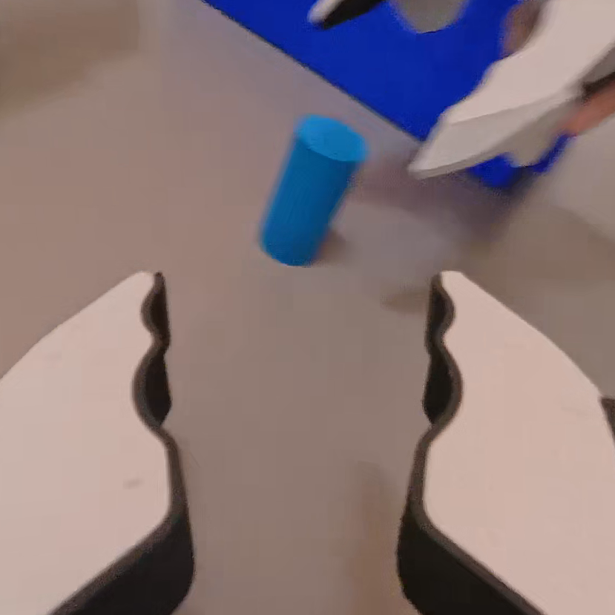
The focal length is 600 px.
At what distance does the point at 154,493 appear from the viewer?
0.241ft

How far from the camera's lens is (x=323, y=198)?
0.251 metres

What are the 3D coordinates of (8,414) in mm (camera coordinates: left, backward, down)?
(44, -85, 16)

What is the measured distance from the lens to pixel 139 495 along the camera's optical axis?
0.073 meters

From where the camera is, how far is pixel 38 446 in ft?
0.263

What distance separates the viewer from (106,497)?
0.073 m

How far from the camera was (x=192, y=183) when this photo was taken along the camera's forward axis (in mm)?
292

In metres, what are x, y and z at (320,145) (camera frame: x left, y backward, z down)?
(-0.005, -0.240, -0.063)

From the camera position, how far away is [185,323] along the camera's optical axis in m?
0.235

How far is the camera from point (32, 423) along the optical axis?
8.4 cm

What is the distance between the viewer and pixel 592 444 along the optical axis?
82 mm

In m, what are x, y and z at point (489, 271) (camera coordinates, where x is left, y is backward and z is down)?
(-0.099, -0.330, -0.018)
